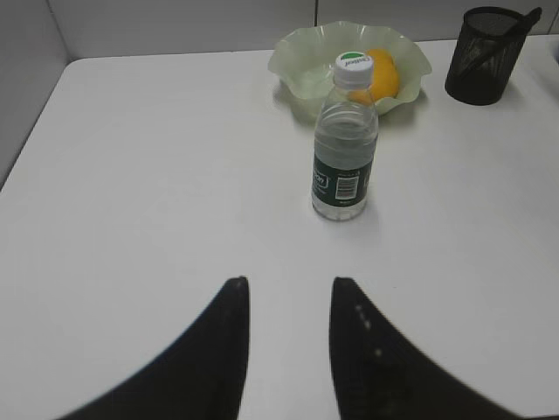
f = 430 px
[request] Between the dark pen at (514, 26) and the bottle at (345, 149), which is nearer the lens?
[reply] bottle
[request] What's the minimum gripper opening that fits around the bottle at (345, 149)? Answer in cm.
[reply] 6
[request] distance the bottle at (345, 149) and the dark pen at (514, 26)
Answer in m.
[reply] 0.32
